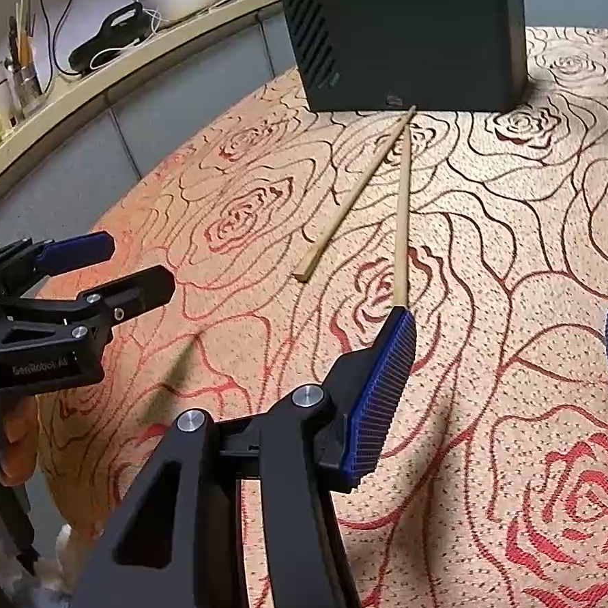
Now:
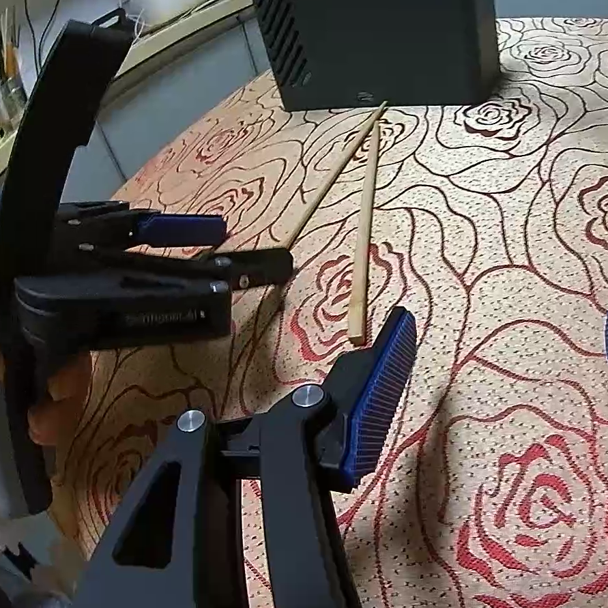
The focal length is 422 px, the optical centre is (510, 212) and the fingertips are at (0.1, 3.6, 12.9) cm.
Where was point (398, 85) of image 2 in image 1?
[428, 90]
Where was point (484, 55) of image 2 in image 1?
[515, 64]
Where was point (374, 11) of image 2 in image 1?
[408, 16]
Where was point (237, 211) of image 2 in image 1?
[266, 210]
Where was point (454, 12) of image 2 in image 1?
[488, 20]
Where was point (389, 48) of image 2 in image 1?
[422, 54]
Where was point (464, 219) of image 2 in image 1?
[501, 225]
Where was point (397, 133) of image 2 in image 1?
[428, 138]
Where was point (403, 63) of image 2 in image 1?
[435, 68]
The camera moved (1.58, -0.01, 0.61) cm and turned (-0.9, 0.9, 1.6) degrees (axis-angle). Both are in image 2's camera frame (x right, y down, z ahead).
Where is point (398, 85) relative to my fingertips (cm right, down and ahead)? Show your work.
Match in image 1: (428, 90)
Lens distortion: too large to triangulate
Estimated depth ≈ 32.7 cm
Right of the camera ≈ -9.2 cm
Down from the camera ≈ -10.4 cm
Offset = (right, down, depth) − fingertips = (-9.2, -10.4, 32.7) − (0.1, 3.6, 12.9) = (-9.3, -14.0, 19.8) cm
Between the fingers? no
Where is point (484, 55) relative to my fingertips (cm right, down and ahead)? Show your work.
Match in image 1: (515, 64)
Lens distortion: too large to triangulate
Estimated depth ≈ 31.7 cm
Right of the camera ≈ -2.1 cm
Down from the camera ≈ -12.4 cm
Offset = (right, down, depth) − fingertips = (-2.1, -12.4, 31.7) − (0.1, 3.6, 12.9) = (-2.2, -16.0, 18.8) cm
Between the fingers? no
